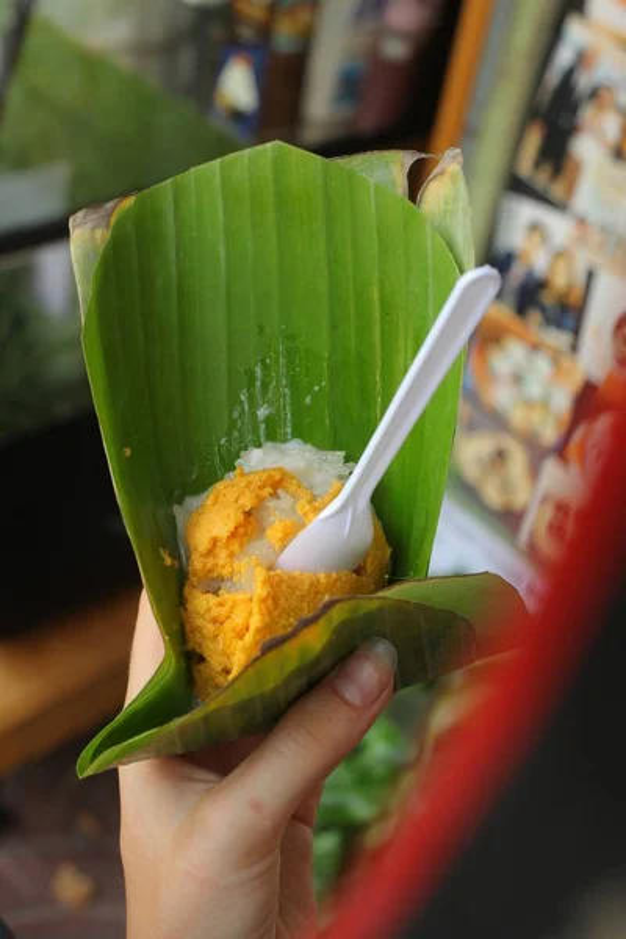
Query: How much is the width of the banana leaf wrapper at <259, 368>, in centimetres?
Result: 12.6 centimetres
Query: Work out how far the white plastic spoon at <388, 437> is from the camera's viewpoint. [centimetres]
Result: 45.9 centimetres
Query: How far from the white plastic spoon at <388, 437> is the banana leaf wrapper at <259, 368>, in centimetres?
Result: 10.3 centimetres
